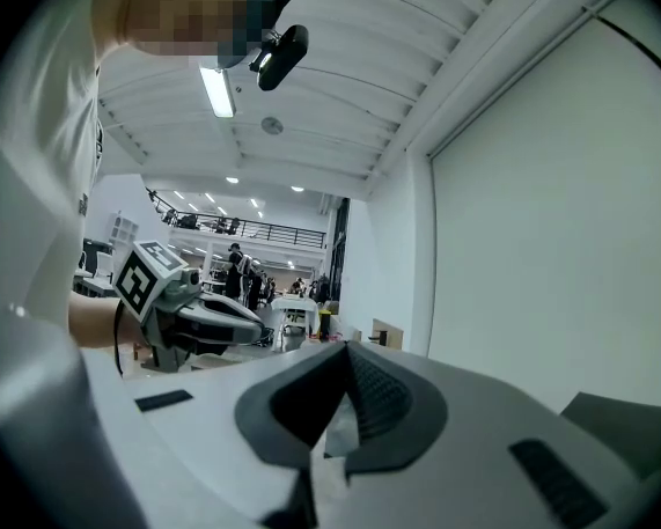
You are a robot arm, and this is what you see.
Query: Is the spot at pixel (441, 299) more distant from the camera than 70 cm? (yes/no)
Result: yes
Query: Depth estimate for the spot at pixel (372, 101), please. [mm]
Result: 1285 mm
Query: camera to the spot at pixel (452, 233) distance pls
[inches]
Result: 44 in
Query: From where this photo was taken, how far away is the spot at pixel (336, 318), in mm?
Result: 3269 mm
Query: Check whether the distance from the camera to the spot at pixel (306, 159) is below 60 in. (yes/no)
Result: no
